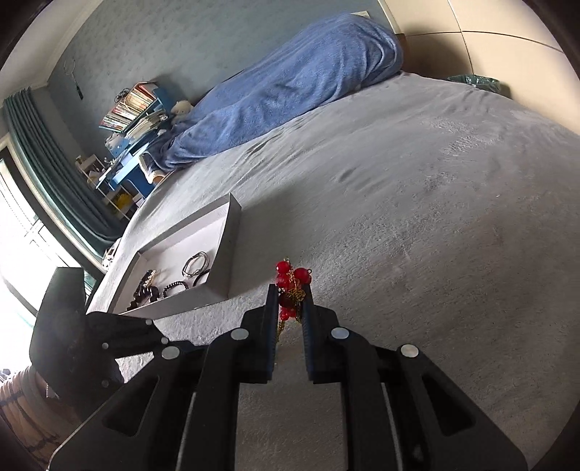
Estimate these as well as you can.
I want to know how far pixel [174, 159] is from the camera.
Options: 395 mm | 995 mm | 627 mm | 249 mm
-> 995 mm
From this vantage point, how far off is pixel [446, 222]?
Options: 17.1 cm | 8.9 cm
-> 17.1 cm
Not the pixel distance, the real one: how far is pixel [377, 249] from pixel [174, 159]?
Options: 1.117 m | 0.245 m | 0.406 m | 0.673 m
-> 1.117 m
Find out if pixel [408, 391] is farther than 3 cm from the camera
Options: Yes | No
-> Yes
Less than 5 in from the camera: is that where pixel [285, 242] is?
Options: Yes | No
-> No
